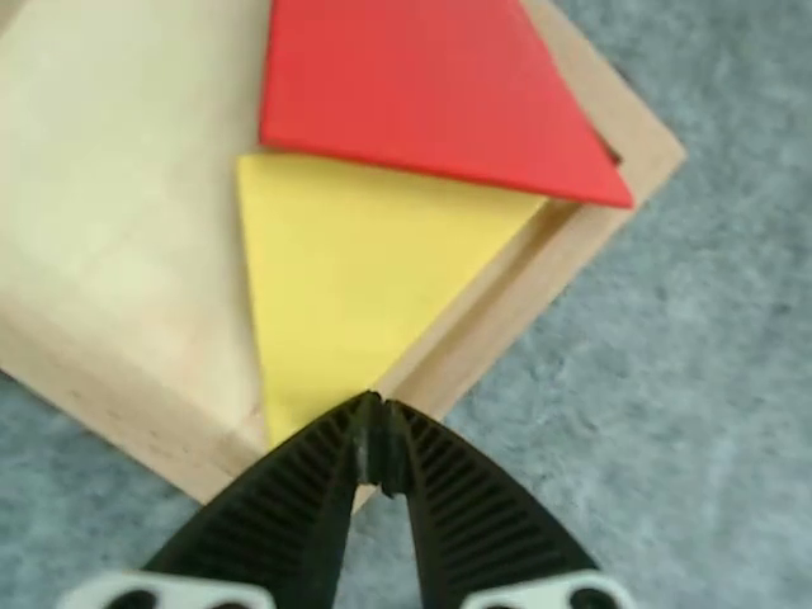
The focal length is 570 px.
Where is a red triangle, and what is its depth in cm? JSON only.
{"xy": [444, 88], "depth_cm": 10.3}
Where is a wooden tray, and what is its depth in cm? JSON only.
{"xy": [124, 326], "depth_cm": 11.4}
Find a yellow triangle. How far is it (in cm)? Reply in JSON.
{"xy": [362, 250], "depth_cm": 11.2}
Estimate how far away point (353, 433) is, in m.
0.108
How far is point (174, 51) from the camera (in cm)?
10.2
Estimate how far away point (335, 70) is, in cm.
10.0
